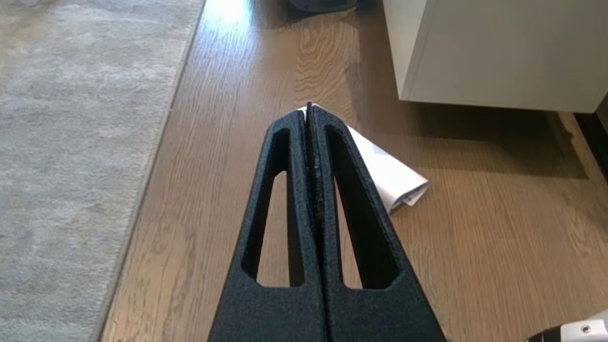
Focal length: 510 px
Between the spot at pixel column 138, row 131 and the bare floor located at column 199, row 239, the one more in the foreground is the bare floor located at column 199, row 239.
